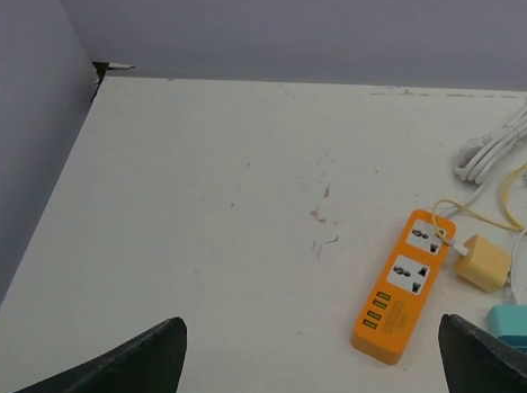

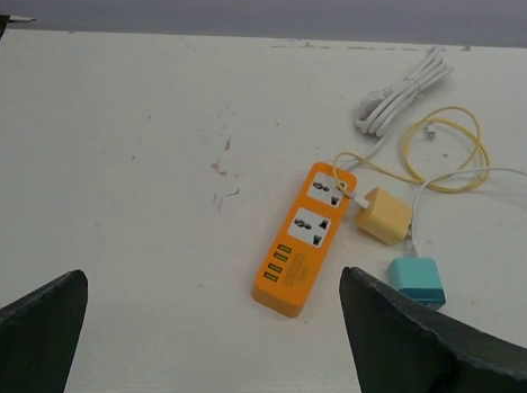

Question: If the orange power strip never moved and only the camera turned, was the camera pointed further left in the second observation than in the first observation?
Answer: no

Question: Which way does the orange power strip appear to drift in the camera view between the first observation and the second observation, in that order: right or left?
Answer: left

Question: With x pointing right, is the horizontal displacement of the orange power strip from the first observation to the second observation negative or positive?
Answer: negative

